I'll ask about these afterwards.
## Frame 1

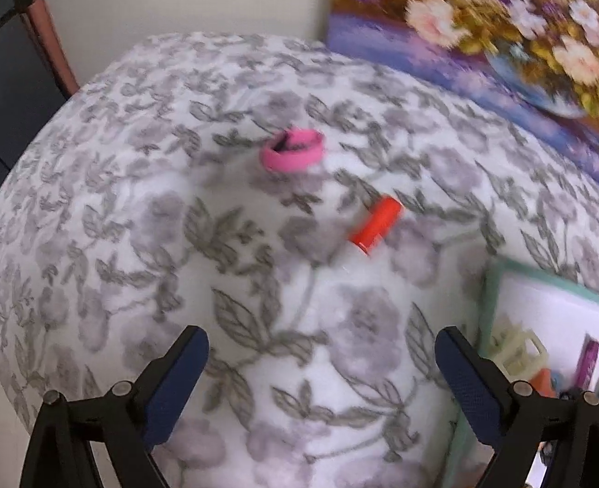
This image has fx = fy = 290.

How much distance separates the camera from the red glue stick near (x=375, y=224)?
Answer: 208 millimeters
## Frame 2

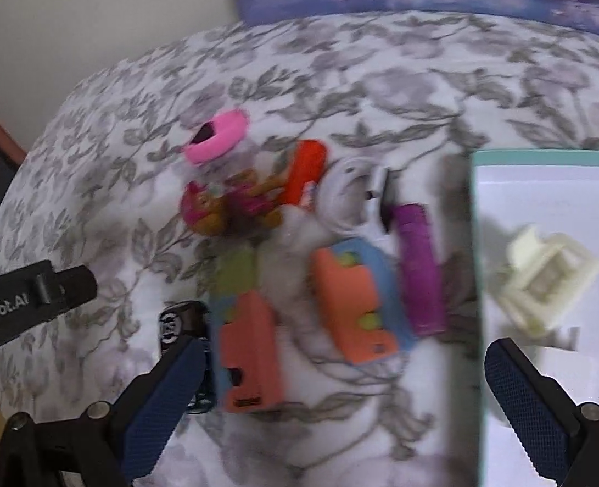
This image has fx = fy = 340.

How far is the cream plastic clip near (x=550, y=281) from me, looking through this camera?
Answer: 131 millimeters
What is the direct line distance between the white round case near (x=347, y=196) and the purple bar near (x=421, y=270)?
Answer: 75 millimeters
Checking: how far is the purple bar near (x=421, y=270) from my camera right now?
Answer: 177 millimeters
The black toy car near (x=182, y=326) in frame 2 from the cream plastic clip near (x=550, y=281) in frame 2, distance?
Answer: 204 millimeters
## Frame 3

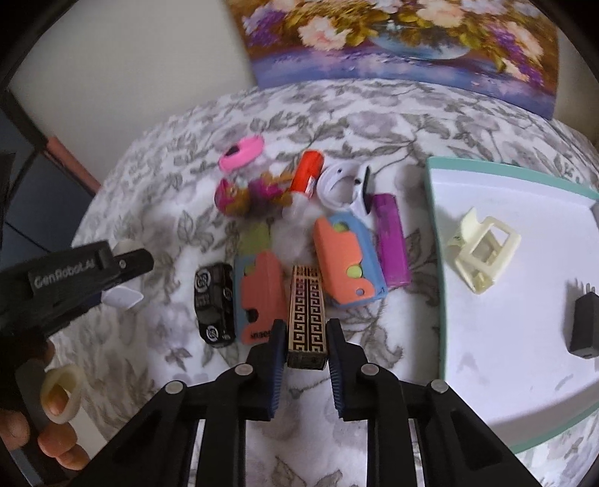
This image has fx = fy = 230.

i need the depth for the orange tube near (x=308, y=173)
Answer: 202 millimeters
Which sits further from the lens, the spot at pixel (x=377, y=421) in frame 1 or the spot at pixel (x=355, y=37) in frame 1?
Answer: the spot at pixel (x=355, y=37) in frame 1
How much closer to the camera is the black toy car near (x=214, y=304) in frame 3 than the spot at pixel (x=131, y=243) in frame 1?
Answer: 78 millimeters
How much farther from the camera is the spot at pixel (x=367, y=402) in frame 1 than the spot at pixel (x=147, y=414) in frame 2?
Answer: 104 millimeters
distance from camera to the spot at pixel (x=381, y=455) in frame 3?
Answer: 36 millimeters
